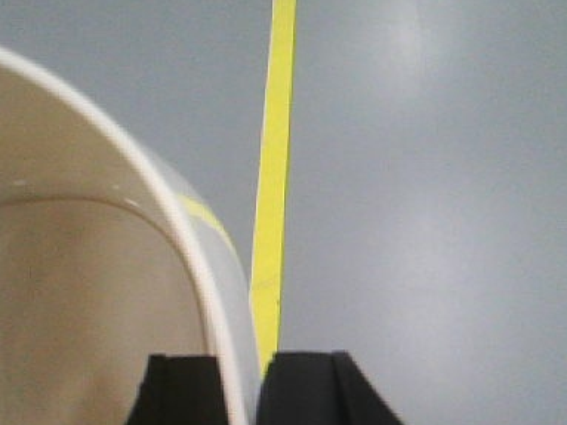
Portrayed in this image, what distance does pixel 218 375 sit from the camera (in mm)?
106

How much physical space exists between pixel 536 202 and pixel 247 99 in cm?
60.2

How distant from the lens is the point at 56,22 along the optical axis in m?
1.687

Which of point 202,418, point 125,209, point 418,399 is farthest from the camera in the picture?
point 418,399

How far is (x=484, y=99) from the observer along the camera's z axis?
155.2 centimetres

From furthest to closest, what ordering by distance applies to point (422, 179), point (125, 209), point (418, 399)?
1. point (422, 179)
2. point (418, 399)
3. point (125, 209)

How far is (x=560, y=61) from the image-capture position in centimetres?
163.8

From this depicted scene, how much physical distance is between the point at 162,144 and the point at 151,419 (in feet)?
4.510

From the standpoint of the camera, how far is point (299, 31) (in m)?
1.684

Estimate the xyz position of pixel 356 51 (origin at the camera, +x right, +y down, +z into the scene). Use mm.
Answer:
(162, -362, 1647)

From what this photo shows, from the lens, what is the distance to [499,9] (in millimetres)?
1756

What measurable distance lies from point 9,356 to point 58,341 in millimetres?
15

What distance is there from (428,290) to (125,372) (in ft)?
3.550

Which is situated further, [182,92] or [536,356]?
[182,92]

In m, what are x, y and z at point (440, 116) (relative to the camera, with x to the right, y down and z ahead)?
(0.320, -0.197, 1.517)

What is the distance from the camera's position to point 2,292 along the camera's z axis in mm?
207

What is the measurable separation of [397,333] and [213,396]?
1118mm

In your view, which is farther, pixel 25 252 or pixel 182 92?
pixel 182 92

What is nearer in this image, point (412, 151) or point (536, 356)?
point (536, 356)

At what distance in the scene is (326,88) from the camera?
5.137 feet

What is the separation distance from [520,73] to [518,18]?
0.645 ft

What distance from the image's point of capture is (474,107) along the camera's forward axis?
1538 mm

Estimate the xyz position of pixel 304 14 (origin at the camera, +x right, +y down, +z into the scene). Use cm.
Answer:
(4.8, -46.7, 172.5)
